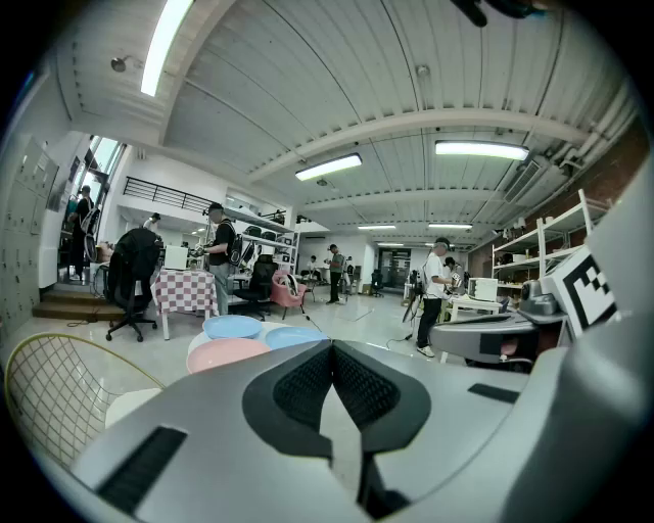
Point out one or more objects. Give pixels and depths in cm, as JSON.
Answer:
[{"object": "pink plate", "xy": [226, 354], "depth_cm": 38.1}]

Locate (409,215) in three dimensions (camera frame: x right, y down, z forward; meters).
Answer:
(2.302, -1.415, 4.060)

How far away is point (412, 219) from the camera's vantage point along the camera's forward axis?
168.16 inches

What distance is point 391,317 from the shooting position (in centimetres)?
324.3

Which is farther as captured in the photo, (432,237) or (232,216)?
(432,237)

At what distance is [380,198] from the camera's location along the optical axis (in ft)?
10.590

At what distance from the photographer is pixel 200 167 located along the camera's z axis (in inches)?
82.56

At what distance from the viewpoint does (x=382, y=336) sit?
217.4 centimetres

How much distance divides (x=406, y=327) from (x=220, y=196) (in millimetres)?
9156

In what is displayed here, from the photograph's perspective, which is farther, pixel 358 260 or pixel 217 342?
pixel 358 260

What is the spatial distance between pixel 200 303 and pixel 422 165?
3.667 metres

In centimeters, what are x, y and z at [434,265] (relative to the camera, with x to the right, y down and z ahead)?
(125.6, 1.4, 163.5)

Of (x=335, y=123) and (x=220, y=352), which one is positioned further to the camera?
(x=335, y=123)

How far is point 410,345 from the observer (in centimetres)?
183.7

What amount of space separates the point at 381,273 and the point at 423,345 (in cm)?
426.2

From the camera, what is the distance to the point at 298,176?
235.9cm

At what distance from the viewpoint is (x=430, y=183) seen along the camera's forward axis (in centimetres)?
245.6

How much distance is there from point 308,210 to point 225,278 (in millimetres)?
3245
